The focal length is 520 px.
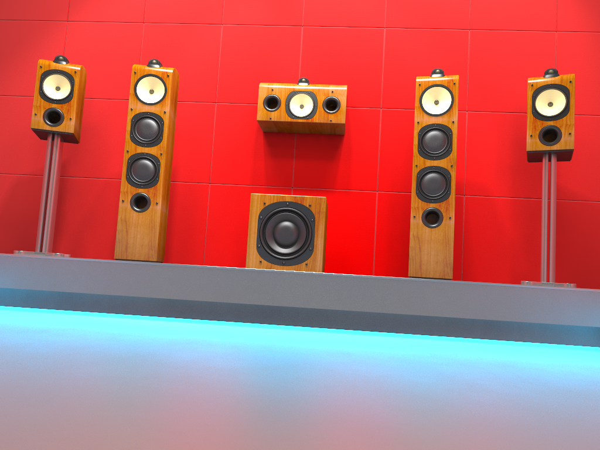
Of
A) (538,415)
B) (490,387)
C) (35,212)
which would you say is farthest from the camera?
(35,212)

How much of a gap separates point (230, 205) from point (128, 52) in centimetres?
118

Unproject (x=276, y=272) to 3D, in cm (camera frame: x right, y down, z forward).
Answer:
(-10, 20, 224)

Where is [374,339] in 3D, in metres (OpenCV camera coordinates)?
(0.30, 0.46, 2.07)

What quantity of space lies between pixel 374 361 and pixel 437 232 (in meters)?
1.11

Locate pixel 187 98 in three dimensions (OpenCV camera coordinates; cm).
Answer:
(-69, -77, 319)

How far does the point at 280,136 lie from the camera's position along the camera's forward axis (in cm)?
312

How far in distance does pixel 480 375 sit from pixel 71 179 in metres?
2.70

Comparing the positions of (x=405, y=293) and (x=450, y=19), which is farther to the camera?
(x=450, y=19)

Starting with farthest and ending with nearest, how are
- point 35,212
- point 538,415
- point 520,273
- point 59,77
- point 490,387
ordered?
point 35,212
point 520,273
point 59,77
point 490,387
point 538,415

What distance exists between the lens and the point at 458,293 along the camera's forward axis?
85.7 inches

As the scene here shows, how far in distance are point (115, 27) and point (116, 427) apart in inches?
121

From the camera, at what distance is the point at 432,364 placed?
1.52 meters

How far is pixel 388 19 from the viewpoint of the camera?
10.3 feet

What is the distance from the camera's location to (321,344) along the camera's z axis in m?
1.83

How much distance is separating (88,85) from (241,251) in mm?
1427

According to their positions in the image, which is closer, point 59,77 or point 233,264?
point 59,77

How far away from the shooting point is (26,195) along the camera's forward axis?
320cm

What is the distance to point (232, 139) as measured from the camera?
3.14 m

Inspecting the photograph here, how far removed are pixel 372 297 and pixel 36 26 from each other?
2773 mm

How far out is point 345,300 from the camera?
221 cm

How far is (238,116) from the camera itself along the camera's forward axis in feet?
10.3

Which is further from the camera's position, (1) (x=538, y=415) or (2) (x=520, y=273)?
(2) (x=520, y=273)
